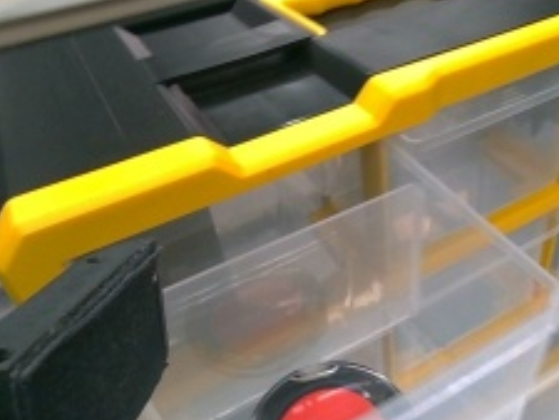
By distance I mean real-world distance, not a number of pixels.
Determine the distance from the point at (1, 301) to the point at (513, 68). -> 58.8 inches.
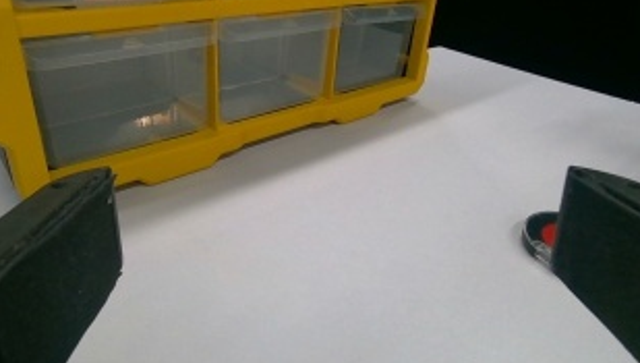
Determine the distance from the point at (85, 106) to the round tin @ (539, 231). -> 11.5 inches.
